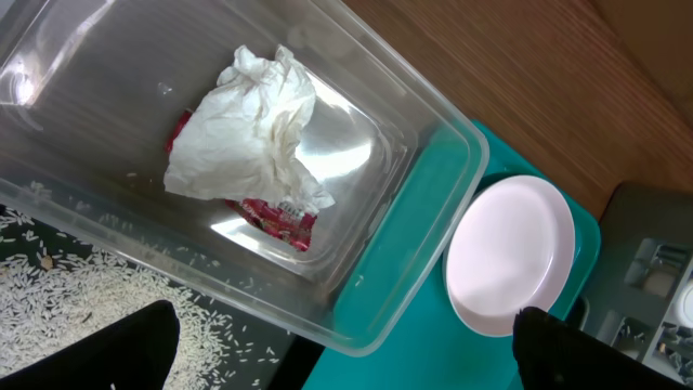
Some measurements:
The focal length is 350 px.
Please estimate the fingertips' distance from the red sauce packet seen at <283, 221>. approx 18.7 cm
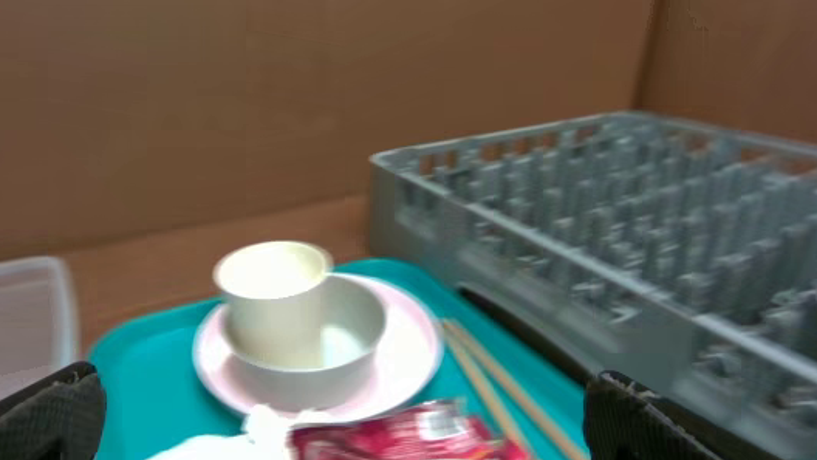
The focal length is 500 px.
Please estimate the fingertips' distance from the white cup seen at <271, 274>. approx 26.0 cm
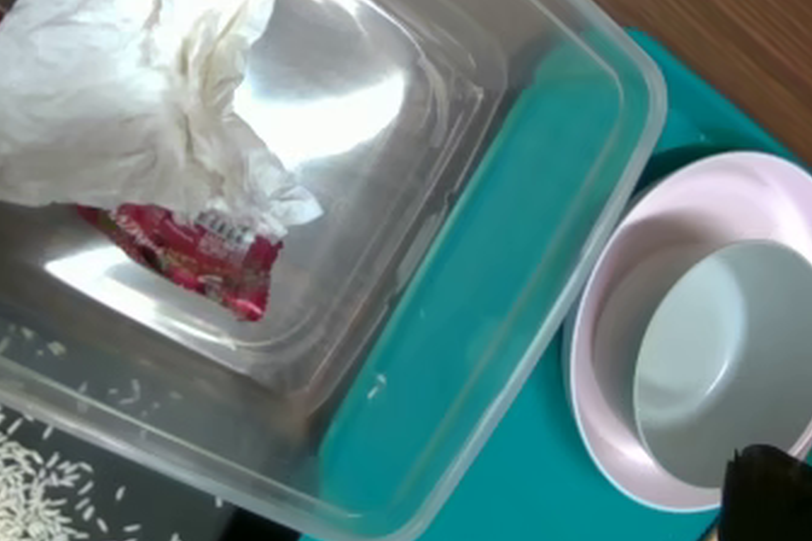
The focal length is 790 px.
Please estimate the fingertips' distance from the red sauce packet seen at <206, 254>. approx 19.2 cm
